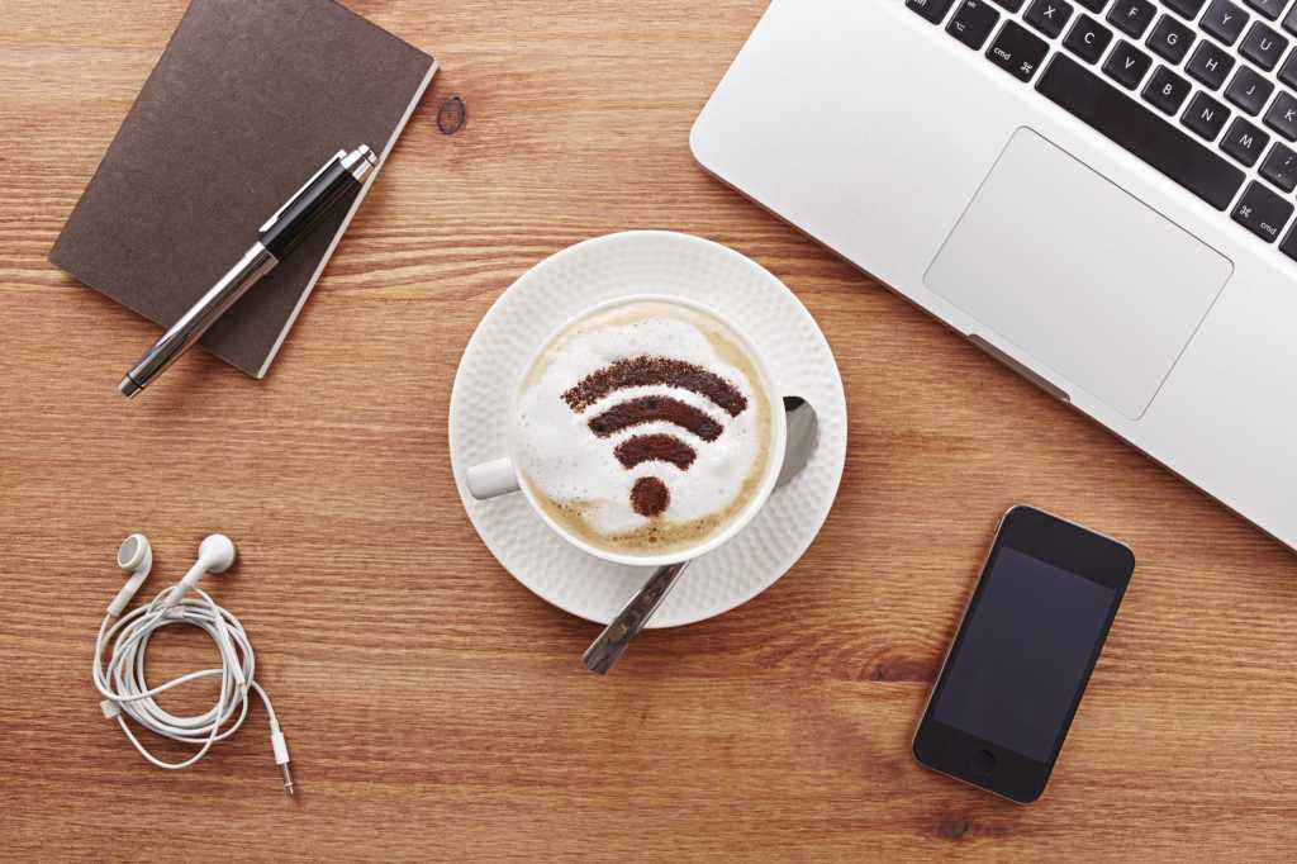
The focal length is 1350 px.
- The white saucer: how wide? Use mm.
- 161 mm
- What's the minimum gripper opening that fits around the black smartphone? Use mm.
- I'd put it at 58 mm.
- I need the actual distance from the white coffee cup at (511, 482) to the white saucer at (633, 278), not the on-screen one. Use mm.
- Somewhere around 100 mm.
- Give the true size of the metal spoon along its longest axis. Use mm.
- Roughly 137 mm.
- Does the coiled earphone cable measure less than 40 mm from side to side?
- No
